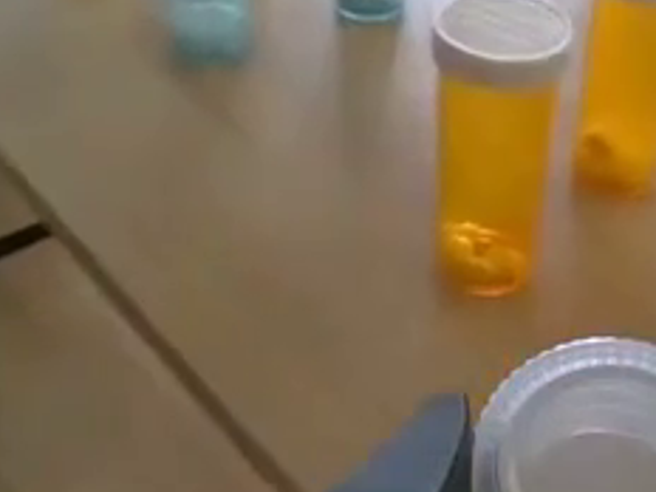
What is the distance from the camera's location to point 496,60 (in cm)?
16.0

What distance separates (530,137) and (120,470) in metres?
0.23

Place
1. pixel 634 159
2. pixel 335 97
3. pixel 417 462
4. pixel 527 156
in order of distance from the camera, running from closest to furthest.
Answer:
1. pixel 417 462
2. pixel 527 156
3. pixel 634 159
4. pixel 335 97

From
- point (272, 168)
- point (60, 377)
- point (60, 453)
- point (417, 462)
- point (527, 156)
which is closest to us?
point (417, 462)

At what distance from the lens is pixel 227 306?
0.674ft

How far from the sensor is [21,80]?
27.5 cm

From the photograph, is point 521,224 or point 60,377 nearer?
point 521,224

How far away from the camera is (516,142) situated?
0.572 ft

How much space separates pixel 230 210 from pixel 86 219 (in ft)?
0.11

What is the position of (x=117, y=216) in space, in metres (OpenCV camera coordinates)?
(-0.047, -0.007, 0.230)

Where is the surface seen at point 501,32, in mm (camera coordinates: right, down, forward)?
(32, -39, 166)

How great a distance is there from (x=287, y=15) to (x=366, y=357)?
143mm

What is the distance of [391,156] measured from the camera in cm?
24.1

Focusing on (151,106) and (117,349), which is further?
(117,349)

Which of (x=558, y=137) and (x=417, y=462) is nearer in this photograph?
(x=417, y=462)

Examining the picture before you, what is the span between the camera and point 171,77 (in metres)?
0.27

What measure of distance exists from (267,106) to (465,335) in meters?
0.10

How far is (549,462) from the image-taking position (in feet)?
0.30

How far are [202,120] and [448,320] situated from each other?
9.7 centimetres

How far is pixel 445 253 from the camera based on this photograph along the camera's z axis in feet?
0.67

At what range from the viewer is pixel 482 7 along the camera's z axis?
17.2 cm

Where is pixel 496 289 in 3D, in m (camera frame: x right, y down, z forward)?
(0.038, 0.010, 0.201)

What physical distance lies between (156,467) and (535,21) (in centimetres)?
24.1
